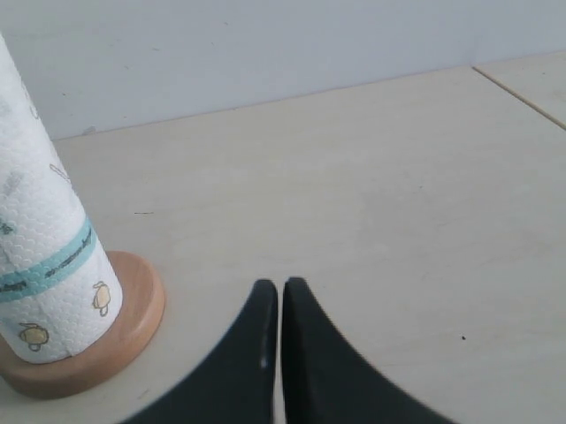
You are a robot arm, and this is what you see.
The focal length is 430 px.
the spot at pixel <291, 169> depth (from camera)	51.2 cm
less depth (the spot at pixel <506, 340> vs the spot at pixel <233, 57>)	the spot at pixel <506, 340>
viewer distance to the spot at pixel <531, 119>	53.0 cm
